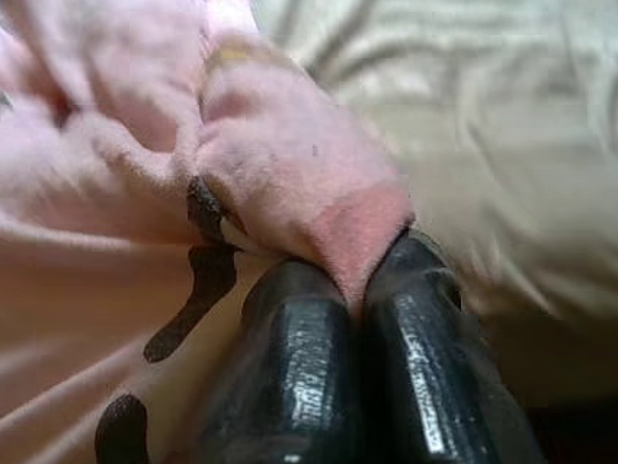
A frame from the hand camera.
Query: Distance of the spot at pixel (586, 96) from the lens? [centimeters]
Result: Looks like 62 centimeters.
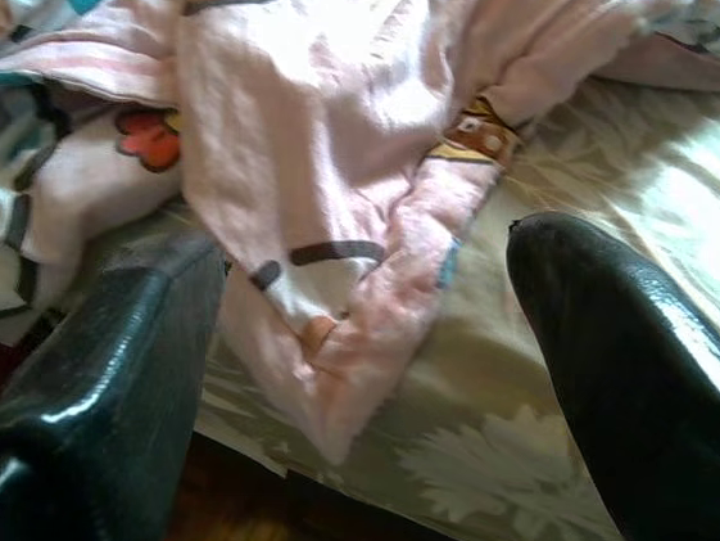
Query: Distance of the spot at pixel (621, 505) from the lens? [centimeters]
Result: Looks like 7 centimeters.
